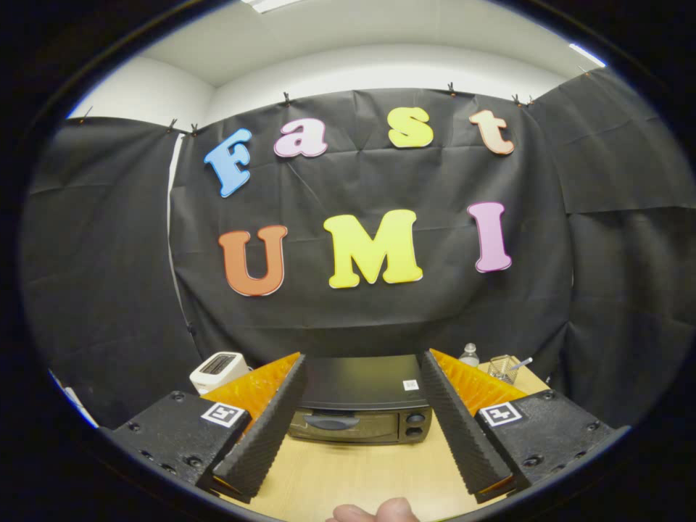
Estimate the distance that separates the handle at <331, 420> and the black toaster oven at <360, 402>. -> 0.074 metres.
Estimate the distance that separates the white pop-up toaster at <219, 370> and pixel <259, 132>. -> 1.093 metres.
Estimate the distance that separates pixel <381, 388> and pixel <418, 335>. -> 0.438 metres.
Estimate the distance that separates pixel <205, 333> and pixel <560, 320>. -> 1.626 metres.
Estimate the distance that separates pixel <315, 277> and pixel <334, 199>. -> 0.340 metres.
Give me the range from the camera to the black toaster oven at <360, 402>. -> 0.378 metres.
